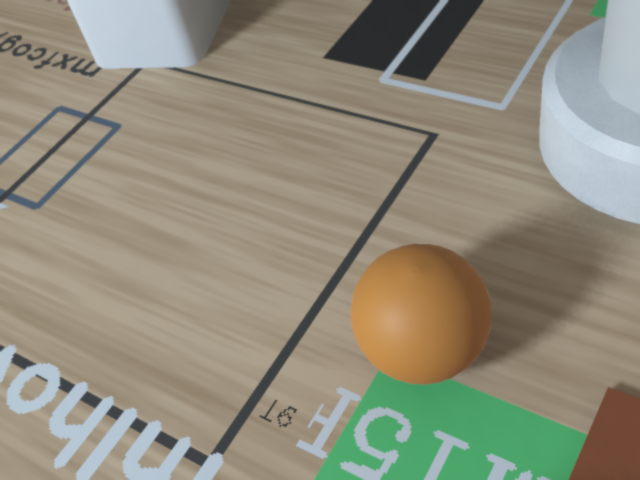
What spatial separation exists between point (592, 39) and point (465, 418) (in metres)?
0.151

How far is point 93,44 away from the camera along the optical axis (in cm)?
37.9

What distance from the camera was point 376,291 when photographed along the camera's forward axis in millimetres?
220

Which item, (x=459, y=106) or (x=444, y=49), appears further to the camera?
(x=444, y=49)

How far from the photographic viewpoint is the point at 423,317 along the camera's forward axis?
21.2 cm

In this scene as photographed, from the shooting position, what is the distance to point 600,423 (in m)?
0.220

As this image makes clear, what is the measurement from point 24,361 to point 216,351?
7.2 cm

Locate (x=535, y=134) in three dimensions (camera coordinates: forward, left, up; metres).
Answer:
(0.306, -0.087, 0.042)

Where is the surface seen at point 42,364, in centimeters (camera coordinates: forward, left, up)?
(27.2, 9.9, -4.4)

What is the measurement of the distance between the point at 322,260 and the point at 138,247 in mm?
76

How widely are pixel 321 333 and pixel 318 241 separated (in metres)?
0.042

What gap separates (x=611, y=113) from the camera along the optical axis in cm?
25.7

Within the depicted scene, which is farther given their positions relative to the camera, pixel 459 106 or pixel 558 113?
pixel 459 106

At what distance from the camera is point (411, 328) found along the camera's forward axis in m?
0.213

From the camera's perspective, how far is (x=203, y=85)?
1.200 ft

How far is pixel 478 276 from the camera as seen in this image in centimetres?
22.6

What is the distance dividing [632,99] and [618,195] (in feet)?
0.106

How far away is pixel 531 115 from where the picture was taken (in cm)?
31.4

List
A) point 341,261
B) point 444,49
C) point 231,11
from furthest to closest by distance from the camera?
point 231,11, point 444,49, point 341,261

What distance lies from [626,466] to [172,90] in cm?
25.9

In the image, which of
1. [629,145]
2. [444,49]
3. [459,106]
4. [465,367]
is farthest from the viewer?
[444,49]

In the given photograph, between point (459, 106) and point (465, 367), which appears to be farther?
point (459, 106)

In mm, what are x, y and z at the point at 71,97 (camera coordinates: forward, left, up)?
(378, 123, 71)
